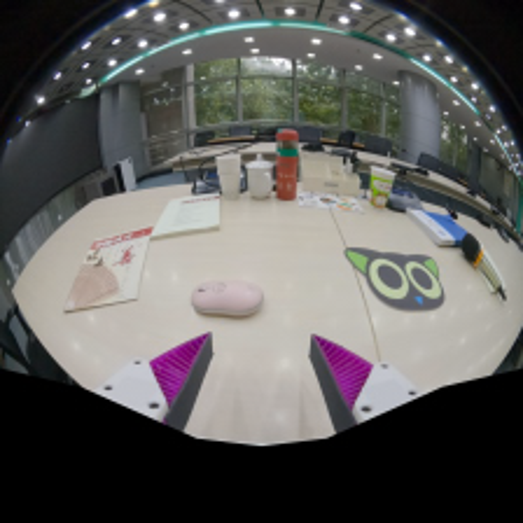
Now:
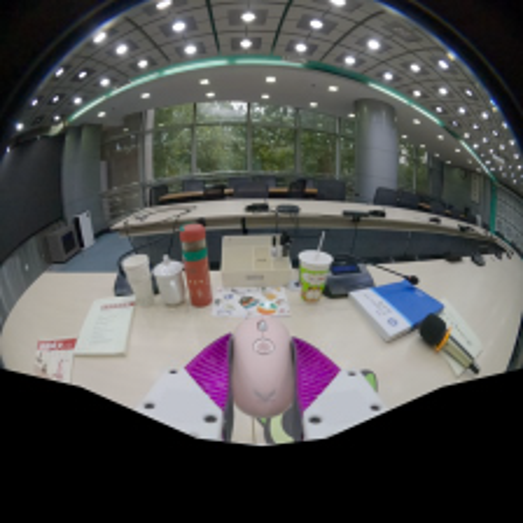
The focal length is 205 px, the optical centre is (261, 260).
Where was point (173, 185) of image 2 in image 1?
[219, 131]
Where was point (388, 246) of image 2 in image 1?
hidden
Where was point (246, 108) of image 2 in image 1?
[289, 65]
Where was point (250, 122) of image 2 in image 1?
[296, 77]
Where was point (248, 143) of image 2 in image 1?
[295, 96]
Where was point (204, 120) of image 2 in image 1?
[248, 73]
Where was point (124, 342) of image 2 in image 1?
[218, 219]
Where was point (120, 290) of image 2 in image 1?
[200, 190]
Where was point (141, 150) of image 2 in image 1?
[183, 101]
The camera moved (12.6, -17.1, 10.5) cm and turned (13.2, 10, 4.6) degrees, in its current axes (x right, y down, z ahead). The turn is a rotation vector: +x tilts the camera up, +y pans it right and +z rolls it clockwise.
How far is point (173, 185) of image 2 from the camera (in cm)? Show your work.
Same point in image 1: (219, 131)
Lens distortion: too large to triangulate
Depth ≈ 447.9 cm
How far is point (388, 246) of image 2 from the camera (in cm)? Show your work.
Same point in image 1: hidden, so can't triangulate
Depth ≈ 262.4 cm
